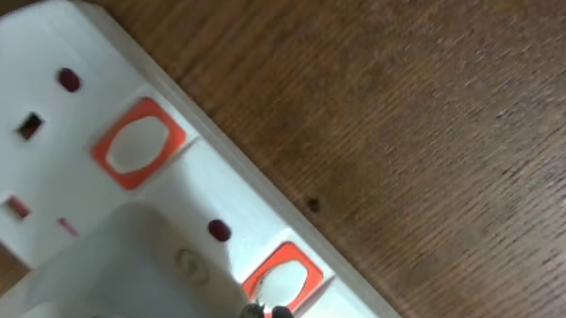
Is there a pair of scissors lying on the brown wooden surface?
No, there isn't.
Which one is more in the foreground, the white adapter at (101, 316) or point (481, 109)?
the white adapter at (101, 316)
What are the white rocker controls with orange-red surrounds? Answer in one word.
Switches
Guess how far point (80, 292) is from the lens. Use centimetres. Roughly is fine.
9 centimeters
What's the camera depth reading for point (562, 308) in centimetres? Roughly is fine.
14 centimeters
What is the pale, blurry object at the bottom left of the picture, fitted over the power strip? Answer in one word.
Plug
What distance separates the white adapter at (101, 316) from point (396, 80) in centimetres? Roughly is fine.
10 centimeters
